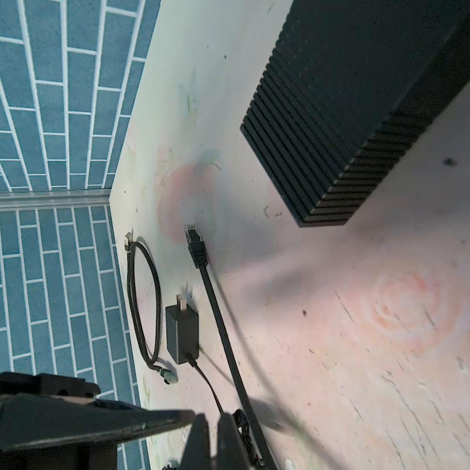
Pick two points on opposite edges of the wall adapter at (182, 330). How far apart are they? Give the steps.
Actual size ≈ 6.8 cm
Opposite edges: (181, 296), (183, 362)
Apparent size = √((183 − 181)² + (362 − 296)²) = 66 px
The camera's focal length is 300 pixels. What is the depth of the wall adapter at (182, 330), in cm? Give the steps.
Distance = focal length × actual size ÷ apparent size = 300 × 6.8 ÷ 66 = 30.9 cm
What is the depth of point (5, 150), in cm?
55.0
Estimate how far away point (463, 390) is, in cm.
10.4
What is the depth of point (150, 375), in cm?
55.8
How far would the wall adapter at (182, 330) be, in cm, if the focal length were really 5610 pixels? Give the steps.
Distance = focal length × actual size ÷ apparent size = 5610 × 6.8 ÷ 66 = 578.0 cm
